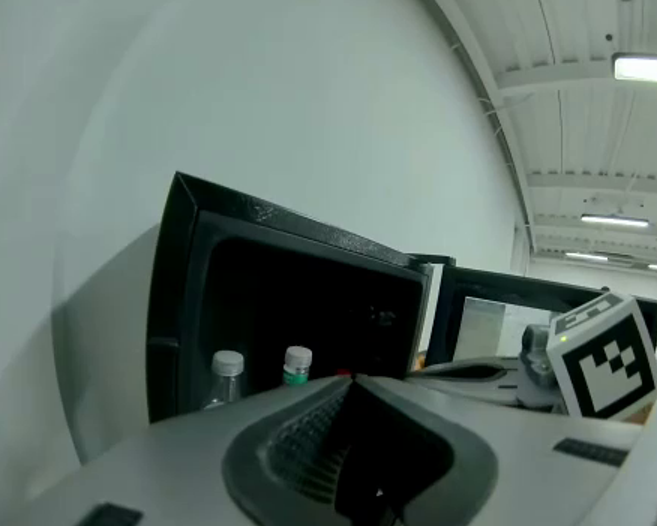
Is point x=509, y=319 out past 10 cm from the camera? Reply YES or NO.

YES.

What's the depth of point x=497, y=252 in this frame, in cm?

About 208.8 cm.

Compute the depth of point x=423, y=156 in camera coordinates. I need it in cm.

About 95.0 cm.

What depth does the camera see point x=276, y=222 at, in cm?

About 17.9 cm.

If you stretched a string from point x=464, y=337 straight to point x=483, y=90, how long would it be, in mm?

About 2281 mm.

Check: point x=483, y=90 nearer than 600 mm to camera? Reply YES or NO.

NO.

